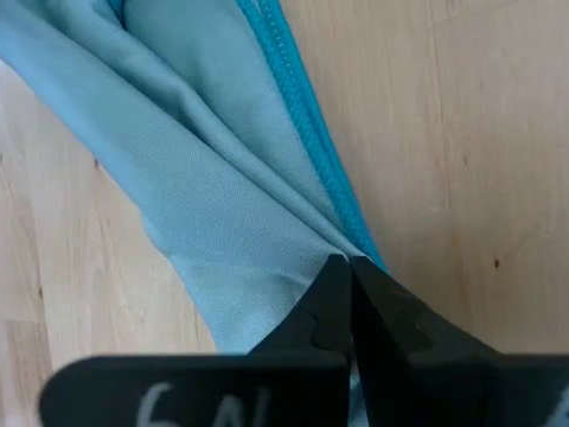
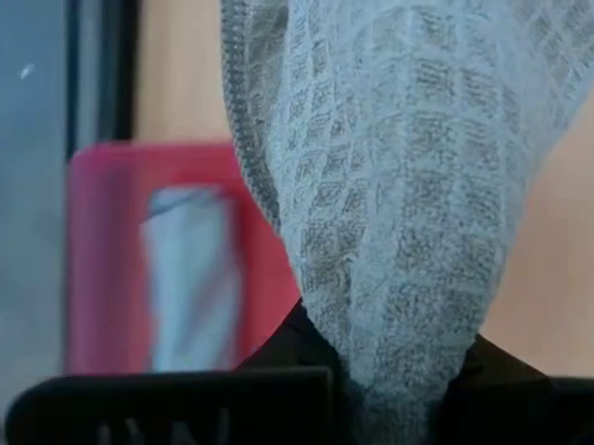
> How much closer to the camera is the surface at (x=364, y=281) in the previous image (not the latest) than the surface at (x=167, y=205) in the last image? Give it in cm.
18 centimetres.
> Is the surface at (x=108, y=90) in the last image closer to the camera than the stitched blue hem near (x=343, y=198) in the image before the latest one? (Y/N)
N.
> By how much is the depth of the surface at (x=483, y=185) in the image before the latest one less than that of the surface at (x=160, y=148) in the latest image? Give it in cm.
16 centimetres.
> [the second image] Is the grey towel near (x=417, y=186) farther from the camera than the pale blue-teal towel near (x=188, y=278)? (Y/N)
N.
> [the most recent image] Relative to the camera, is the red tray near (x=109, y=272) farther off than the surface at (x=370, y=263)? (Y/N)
Y.
